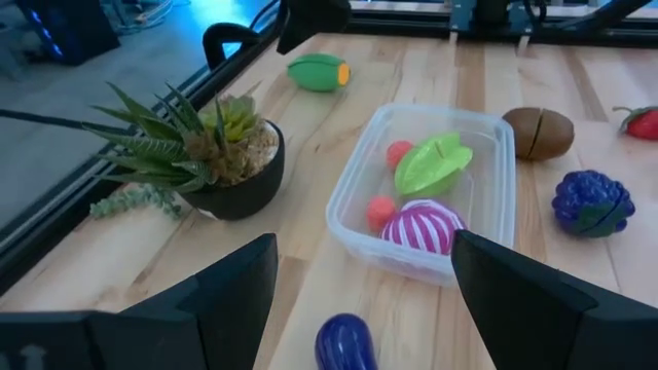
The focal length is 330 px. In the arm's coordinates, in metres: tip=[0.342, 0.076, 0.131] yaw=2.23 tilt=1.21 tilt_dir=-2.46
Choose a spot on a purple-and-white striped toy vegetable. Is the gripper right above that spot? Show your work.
Purple-and-white striped toy vegetable: pixel (422, 227)
Going straight down, the gripper lands: below the image
Offset right in the image ≈ 0.047 m
Offset up in the image ≈ 0.088 m
Image right, in the arm's axes = (cos(yaw), sin(yaw)) = (cos(2.23), sin(2.23)) = (-0.612, 0.790)
Image up, in the arm's axes = (-sin(yaw), cos(yaw)) = (-0.790, -0.612)
Move = offset right × image right + offset up × image up = 0.047 × (-0.612, 0.790) + 0.088 × (-0.790, -0.612) = (-0.098, -0.017) m
Goal = tip + move = (0.342, 0.076) + (-0.098, -0.017) = (0.244, 0.059) m
Length of the move = √((-0.098)² + (-0.017)²) = 0.099 m
Lined up (within 0.02 m)? 0.099 ≥ 0.02, so no
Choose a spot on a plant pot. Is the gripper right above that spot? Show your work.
Plant pot: pixel (229, 204)
Going straight down, the gripper lands: below the image
Offset right in the image ≈ -0.098 m
Offset up in the image ≈ 0.124 m
Image right, in the arm's axes = (cos(yaw), sin(yaw)) = (cos(2.23), sin(2.23)) = (-0.612, 0.790)
Image up, in the arm's axes = (-sin(yaw), cos(yaw)) = (-0.790, -0.612)
Move = offset right × image right + offset up × image up = -0.098 × (-0.612, 0.790) + 0.124 × (-0.790, -0.612) = (-0.038, -0.153) m
Goal = tip + move = (0.342, 0.076) + (-0.038, -0.153) = (0.304, -0.077) m
Length of the move = √((-0.038)² + (-0.153)²) = 0.158 m
Lined up (within 0.02 m)? 0.158 ≥ 0.02, so no
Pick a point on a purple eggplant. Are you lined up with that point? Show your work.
Purple eggplant: pixel (343, 339)
Going straight down, the gripper lands: below the image
Offset right in the image ≈ -0.009 m
Offset up in the image ≈ 0.020 m
Image right, in the arm's axes = (cos(yaw), sin(yaw)) = (cos(2.23), sin(2.23)) = (-0.612, 0.790)
Image up, in the arm's axes = (-sin(yaw), cos(yaw)) = (-0.790, -0.612)
Move = offset right × image right + offset up × image up = -0.009 × (-0.612, 0.790) + 0.020 × (-0.790, -0.612) = (-0.010, -0.019) m
Goal = tip + move = (0.342, 0.076) + (-0.010, -0.019) = (0.332, 0.057) m
Length of the move = √((-0.010)² + (-0.019)²) = 0.021 m
Lined up (within 0.02 m)? 0.021 ≥ 0.02, so no
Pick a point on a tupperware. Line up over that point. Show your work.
Tupperware: pixel (480, 196)
Going straight down, the gripper lands: below the image
Offset right in the image ≈ 0.118 m
Offset up in the image ≈ 0.156 m
Image right, in the arm's axes = (cos(yaw), sin(yaw)) = (cos(2.23), sin(2.23)) = (-0.612, 0.790)
Image up, in the arm's axes = (-sin(yaw), cos(yaw)) = (-0.790, -0.612)
Move = offset right × image right + offset up × image up = 0.118 × (-0.612, 0.790) + 0.156 × (-0.790, -0.612) = (-0.195, -0.002) m
Goal = tip + move = (0.342, 0.076) + (-0.195, -0.002) = (0.147, 0.074) m
Length of the move = √((-0.195)² + (-0.002)²) = 0.195 m
Already lined up (within 0.02 m)? 0.195 ≥ 0.02, so no
